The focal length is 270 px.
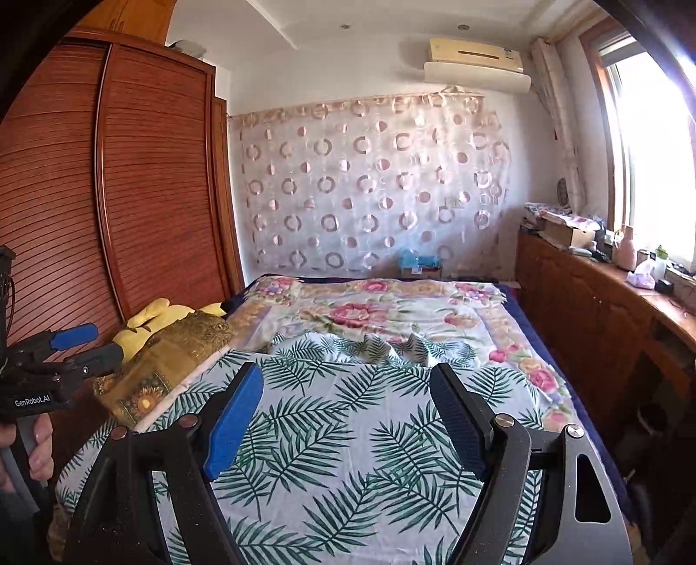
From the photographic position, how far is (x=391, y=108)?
64.86 inches

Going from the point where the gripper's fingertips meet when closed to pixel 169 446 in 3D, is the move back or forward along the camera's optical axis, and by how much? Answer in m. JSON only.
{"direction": "back", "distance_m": 0.069}

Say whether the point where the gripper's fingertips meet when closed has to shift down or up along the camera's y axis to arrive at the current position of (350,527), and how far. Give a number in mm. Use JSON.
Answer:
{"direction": "down", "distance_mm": 187}

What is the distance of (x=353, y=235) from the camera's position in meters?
2.088

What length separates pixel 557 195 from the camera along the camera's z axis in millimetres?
1626

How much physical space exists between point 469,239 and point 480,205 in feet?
0.925

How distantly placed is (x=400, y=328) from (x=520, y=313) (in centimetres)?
62.7

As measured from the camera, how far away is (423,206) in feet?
6.282

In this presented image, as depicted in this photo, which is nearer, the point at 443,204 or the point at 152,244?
the point at 152,244

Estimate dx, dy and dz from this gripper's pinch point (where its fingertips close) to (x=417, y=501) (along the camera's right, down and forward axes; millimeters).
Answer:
(70, 173, 84)

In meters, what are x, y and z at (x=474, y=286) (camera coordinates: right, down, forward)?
(0.699, -0.062, 1.392)

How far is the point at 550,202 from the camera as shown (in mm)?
1673

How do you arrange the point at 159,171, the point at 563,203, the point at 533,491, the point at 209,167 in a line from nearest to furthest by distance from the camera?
the point at 533,491 < the point at 159,171 < the point at 209,167 < the point at 563,203

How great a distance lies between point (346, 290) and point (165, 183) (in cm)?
105.1

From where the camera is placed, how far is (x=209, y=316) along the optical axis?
0.483 meters

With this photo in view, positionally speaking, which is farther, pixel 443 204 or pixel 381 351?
pixel 443 204

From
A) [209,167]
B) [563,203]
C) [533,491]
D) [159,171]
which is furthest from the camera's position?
[563,203]

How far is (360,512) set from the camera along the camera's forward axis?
20.9cm

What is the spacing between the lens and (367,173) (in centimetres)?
188.2

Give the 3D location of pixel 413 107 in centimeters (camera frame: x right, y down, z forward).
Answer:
(48.5, -142.2, 161.2)

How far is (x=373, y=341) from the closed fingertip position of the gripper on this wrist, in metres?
0.766

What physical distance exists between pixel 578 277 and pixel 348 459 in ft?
5.034

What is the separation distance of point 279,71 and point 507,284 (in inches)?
101.96

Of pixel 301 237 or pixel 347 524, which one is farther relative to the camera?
pixel 301 237

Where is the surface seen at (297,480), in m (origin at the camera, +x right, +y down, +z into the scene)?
(-0.057, 0.205, 0.250)

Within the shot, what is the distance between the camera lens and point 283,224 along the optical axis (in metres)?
2.141

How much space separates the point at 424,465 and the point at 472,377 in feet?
0.575
